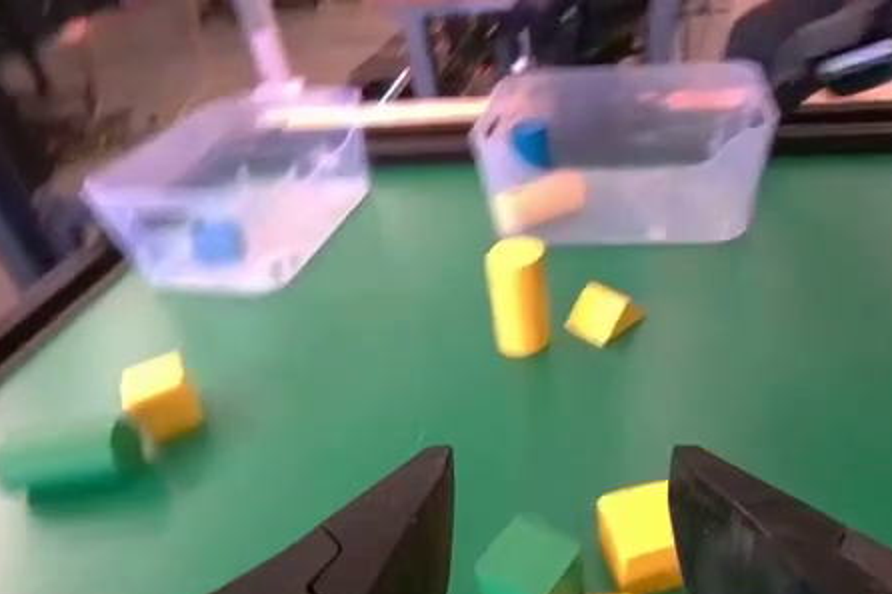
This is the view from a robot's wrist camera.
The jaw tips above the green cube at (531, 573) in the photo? yes
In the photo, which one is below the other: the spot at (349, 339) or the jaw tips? the jaw tips
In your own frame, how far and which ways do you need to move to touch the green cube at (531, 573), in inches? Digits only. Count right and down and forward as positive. (-0.1, 3.8, 3.9)
